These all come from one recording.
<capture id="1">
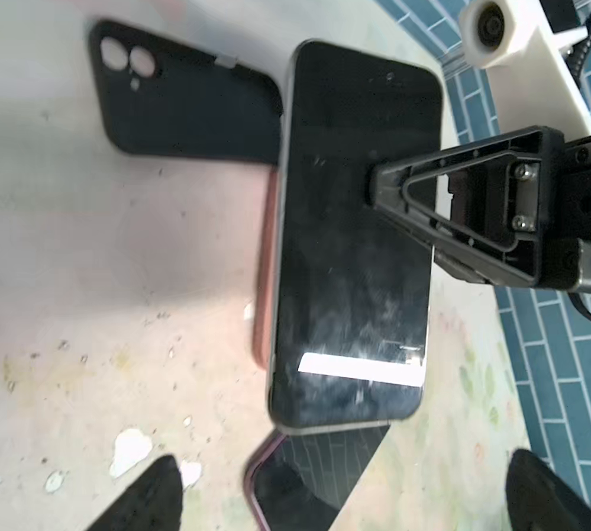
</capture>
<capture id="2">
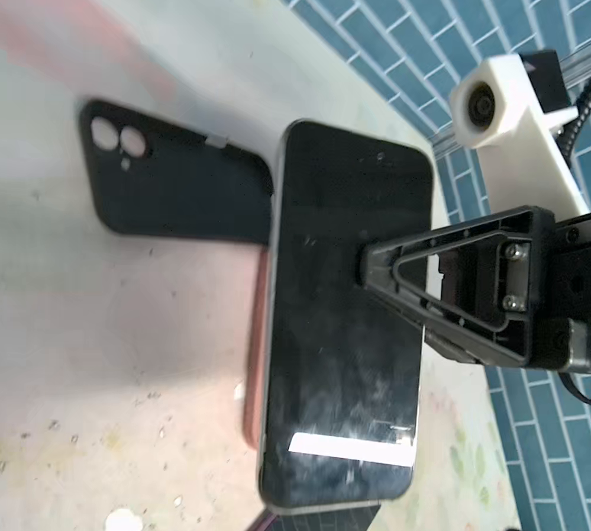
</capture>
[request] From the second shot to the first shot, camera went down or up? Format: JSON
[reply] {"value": "down"}
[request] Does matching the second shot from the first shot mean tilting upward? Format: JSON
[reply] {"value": "yes"}
